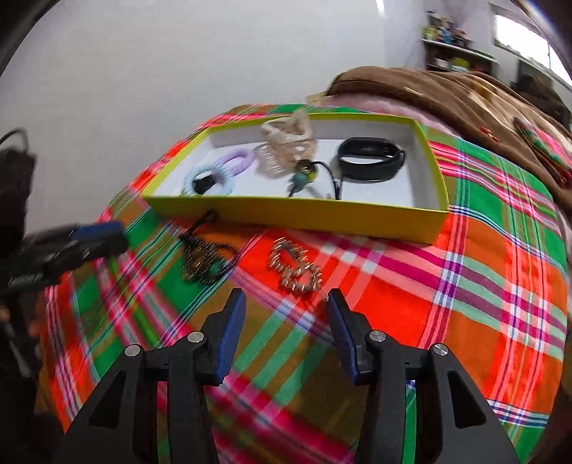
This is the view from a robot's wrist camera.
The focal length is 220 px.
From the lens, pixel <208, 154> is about 0.292 m away.
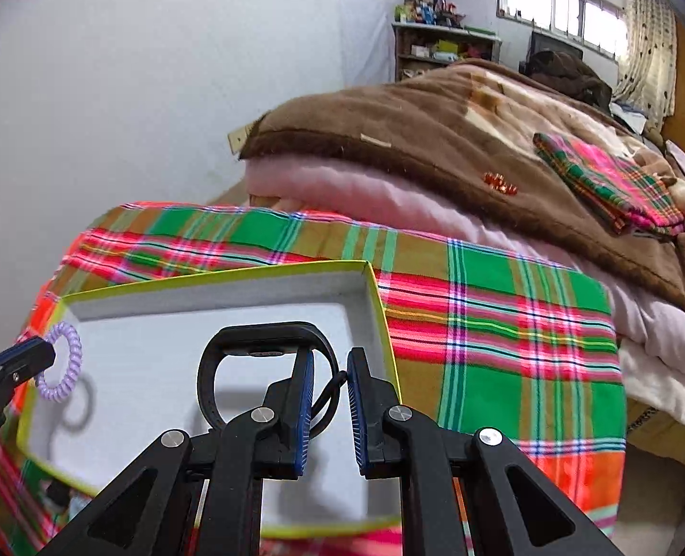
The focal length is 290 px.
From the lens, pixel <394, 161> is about 0.325 m away.
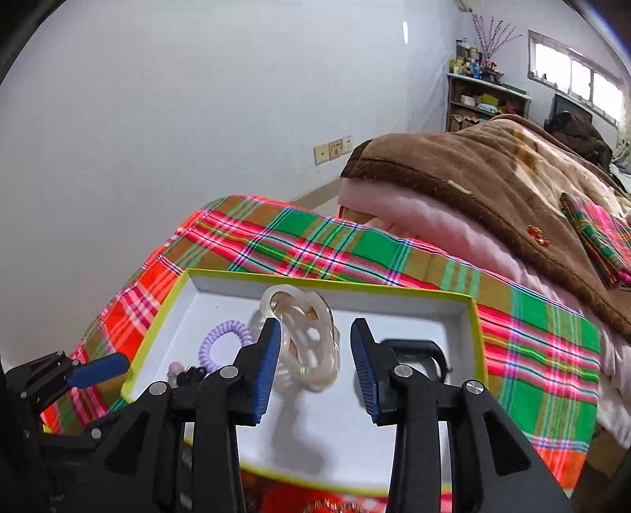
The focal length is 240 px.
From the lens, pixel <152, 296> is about 0.249 m away.
